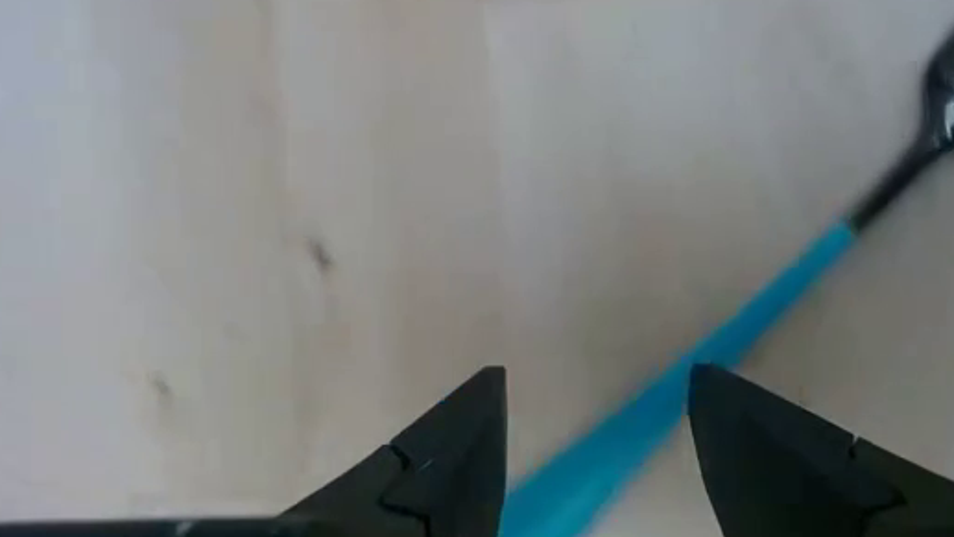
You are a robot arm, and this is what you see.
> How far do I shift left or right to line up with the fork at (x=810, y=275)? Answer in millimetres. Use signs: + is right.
+41
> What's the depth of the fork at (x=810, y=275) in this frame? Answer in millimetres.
112
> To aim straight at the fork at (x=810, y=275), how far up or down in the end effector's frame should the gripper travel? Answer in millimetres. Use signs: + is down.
-18
